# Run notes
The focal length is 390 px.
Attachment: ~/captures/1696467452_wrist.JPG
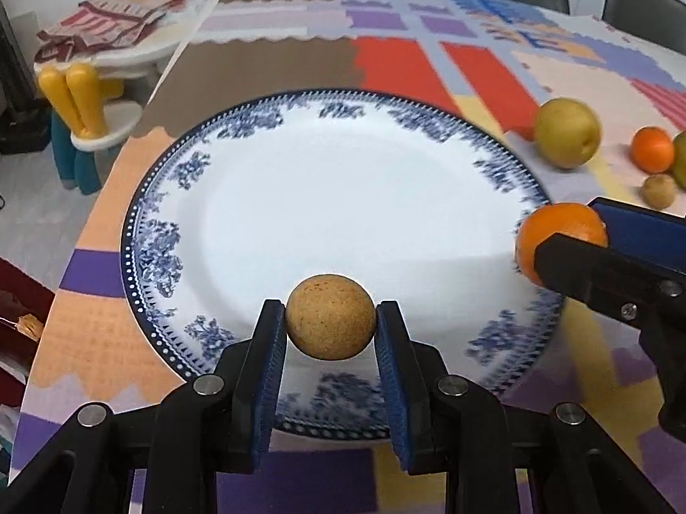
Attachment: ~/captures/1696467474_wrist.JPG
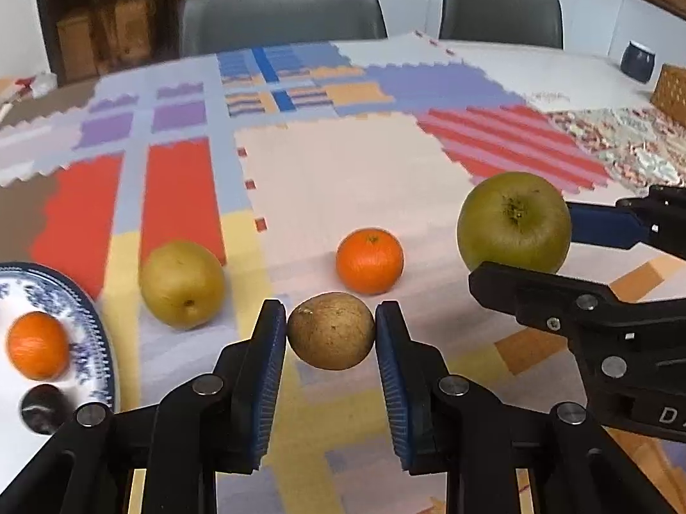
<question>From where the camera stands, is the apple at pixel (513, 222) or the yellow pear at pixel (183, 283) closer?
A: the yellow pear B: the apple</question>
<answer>B</answer>
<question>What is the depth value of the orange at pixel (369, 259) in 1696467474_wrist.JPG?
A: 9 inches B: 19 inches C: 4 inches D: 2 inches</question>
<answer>A</answer>
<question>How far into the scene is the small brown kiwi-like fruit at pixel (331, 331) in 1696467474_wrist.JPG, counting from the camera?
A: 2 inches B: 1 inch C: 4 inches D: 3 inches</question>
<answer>C</answer>
